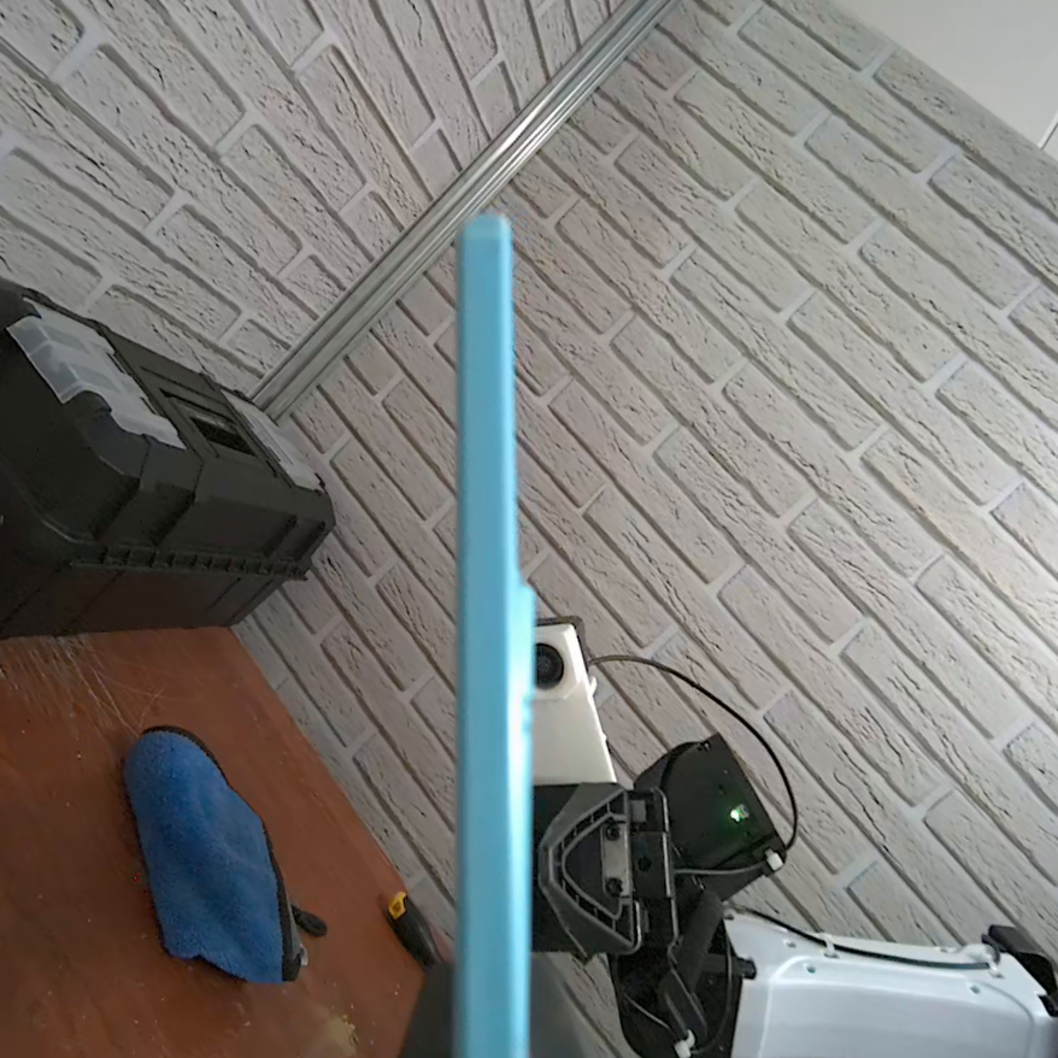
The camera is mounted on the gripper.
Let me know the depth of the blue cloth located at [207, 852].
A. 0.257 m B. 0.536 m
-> B
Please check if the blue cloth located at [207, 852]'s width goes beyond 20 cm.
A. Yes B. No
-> B
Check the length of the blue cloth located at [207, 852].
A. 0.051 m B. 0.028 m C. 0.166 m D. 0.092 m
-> C
